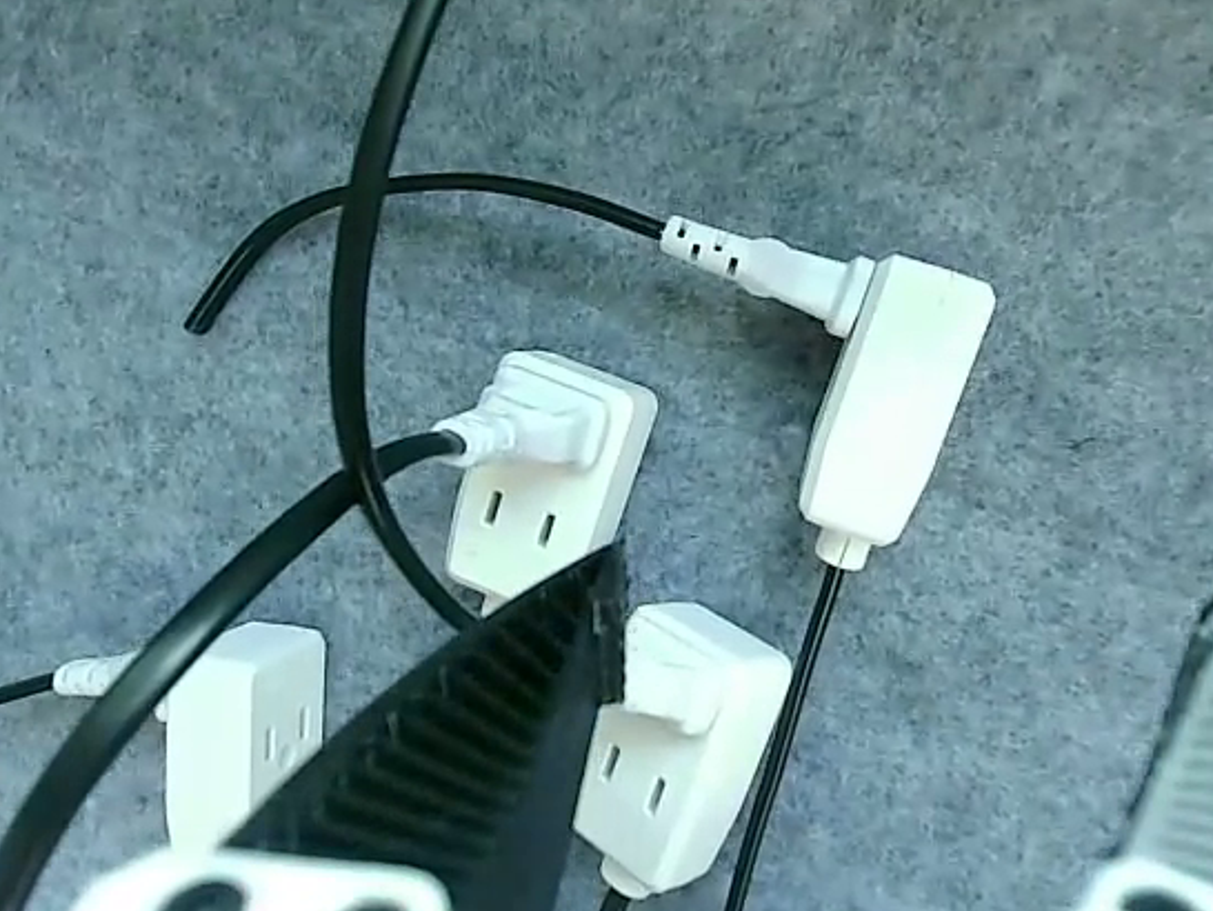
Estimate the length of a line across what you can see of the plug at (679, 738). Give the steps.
True span ≈ 5.3 cm
Opposite edges: (628, 894), (720, 618)
Span in the image = √((720 - 628)² + (894 - 618)²) = 291 px
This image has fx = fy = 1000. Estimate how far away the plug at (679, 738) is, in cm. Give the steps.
Depth = focal length × true span / span in the image = 1000 × 5.3 / 291 = 18.2 cm
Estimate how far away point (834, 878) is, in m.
0.202
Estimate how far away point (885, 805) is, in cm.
19.9
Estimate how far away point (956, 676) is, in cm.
19.4
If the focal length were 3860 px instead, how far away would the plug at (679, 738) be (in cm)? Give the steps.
Depth = focal length × true span / span in the image = 3860 × 5.3 / 291 = 70.3 cm
